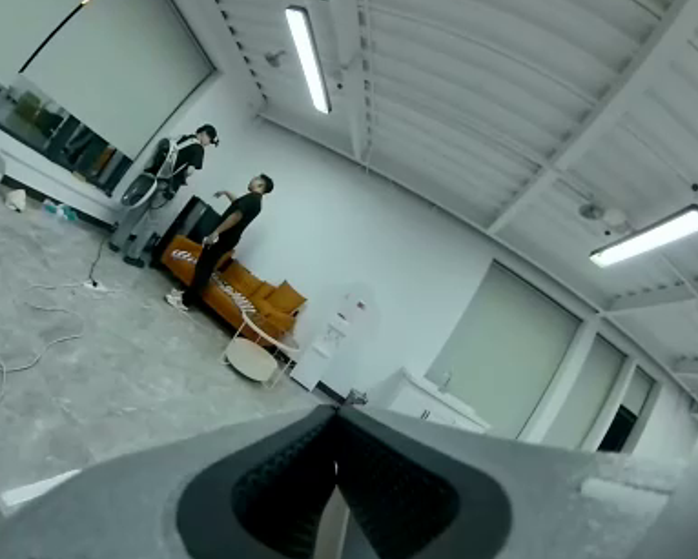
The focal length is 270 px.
**Given 20 ft, is the surface at (x=491, y=303) nearer the camera than that? (Y/N)**
Y

**Given 7 ft, is the surface at (x=119, y=401) nearer the camera than that? (Y/N)**
Y

**Given 13 ft, is the surface at (x=534, y=235) nearer the camera than that? (Y/N)**
Y

**Given 20 ft, is the surface at (x=206, y=332) nearer the camera than that? (Y/N)**
Y

**Given 5 ft, is the surface at (x=423, y=195) nearer the camera than that? (Y/N)**
N

**Given 2.2 ft, is the surface at (x=445, y=37) nearer the camera than that? (Y/N)**
N

**Tell me if the surface at (x=135, y=261) is beyond 20 ft from the camera. (Y/N)**
N

